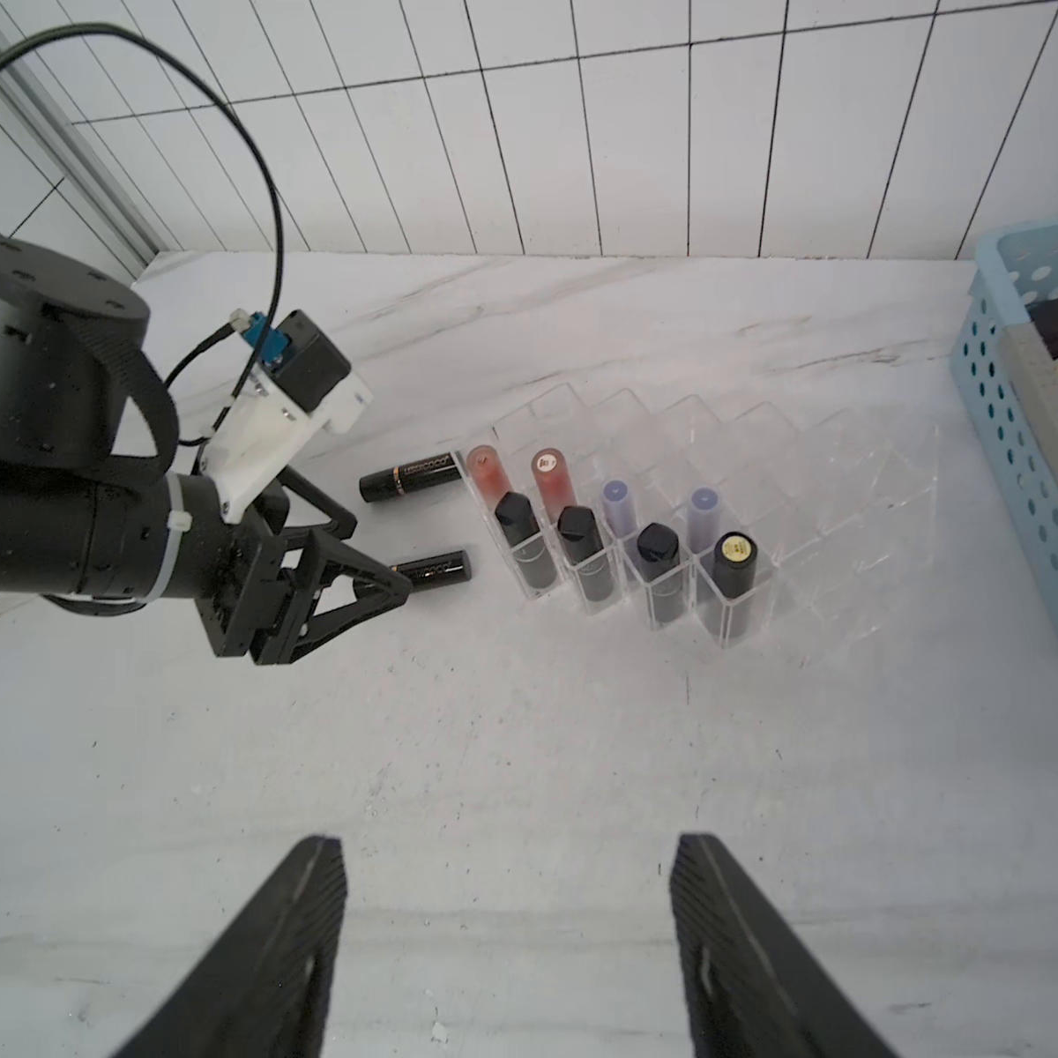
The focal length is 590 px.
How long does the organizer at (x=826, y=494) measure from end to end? 0.260 metres
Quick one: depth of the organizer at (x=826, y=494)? 0.363 metres
